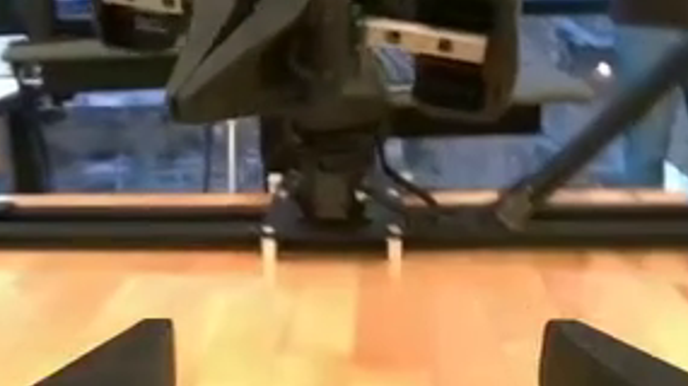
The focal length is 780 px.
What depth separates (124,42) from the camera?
356 mm

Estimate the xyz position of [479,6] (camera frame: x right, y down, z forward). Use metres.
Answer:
(0.048, -0.068, 0.293)

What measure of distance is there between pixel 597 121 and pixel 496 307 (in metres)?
0.185

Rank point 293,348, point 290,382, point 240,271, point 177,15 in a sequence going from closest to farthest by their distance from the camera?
point 177,15, point 290,382, point 293,348, point 240,271

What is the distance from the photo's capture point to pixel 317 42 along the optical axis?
30.0cm

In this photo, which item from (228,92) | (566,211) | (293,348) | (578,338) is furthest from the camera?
(566,211)

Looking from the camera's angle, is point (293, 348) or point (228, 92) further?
point (293, 348)

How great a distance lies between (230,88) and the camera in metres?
0.280

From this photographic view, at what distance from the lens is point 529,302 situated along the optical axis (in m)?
0.583

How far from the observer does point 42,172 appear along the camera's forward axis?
2.495 metres

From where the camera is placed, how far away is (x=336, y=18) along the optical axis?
296 millimetres

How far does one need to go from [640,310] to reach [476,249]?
0.507 feet

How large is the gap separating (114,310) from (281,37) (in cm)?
34.5

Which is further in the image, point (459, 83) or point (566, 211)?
point (566, 211)

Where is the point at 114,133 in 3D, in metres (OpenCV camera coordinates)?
(-0.883, -0.227, 2.939)

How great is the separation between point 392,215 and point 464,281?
0.100 metres

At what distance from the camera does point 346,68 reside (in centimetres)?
31.1

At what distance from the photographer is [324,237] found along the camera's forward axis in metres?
0.671

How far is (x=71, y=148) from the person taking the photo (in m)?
2.949

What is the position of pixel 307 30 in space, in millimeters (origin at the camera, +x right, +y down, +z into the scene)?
(-14, -61, 297)

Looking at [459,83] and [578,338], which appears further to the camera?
[459,83]

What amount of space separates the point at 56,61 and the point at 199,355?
0.681m
